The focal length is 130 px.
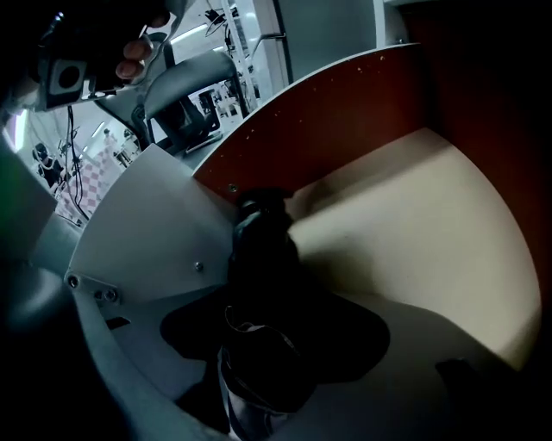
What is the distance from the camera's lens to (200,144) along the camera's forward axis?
16.99 inches

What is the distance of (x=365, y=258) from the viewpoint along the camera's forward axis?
8.4 cm

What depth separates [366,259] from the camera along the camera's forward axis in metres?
0.083

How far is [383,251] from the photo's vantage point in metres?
0.078

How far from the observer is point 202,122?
22.12 inches

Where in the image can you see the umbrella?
[260,245]

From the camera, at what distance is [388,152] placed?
9.7 centimetres

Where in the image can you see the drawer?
(423, 216)
